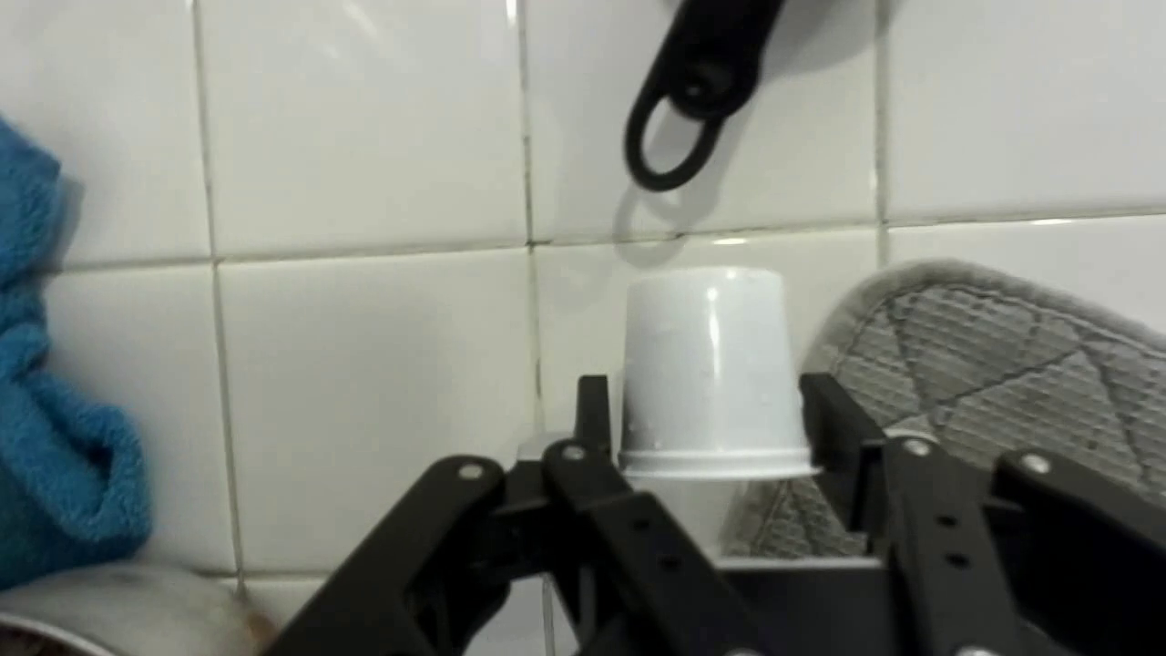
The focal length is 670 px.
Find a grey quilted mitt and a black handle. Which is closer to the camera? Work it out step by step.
Grey quilted mitt: pixel (995, 365), depth ≈ 20.0 cm
Black handle: pixel (706, 77), depth ≈ 16.7 cm
Compare the depths: 16.7 < 20.0
Closer to the camera: black handle
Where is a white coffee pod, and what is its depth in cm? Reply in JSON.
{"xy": [714, 374], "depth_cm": 15.9}
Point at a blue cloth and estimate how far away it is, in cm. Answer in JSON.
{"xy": [63, 436], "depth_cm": 22.3}
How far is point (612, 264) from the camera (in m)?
0.218
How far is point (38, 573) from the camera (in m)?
0.223
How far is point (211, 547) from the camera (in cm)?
23.9
